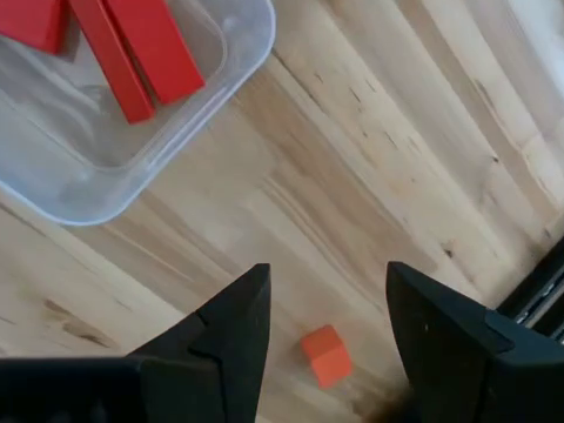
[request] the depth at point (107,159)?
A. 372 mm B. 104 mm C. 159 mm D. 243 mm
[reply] D
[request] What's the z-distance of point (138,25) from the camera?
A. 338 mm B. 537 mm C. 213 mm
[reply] C
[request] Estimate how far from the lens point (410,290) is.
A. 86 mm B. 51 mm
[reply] A
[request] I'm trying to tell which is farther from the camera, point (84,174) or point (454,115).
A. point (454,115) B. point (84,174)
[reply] A
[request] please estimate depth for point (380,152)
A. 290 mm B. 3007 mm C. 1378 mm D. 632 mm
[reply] A
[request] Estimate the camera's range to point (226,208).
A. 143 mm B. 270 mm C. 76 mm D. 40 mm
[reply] B
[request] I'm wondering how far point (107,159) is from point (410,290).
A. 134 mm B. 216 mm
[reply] B
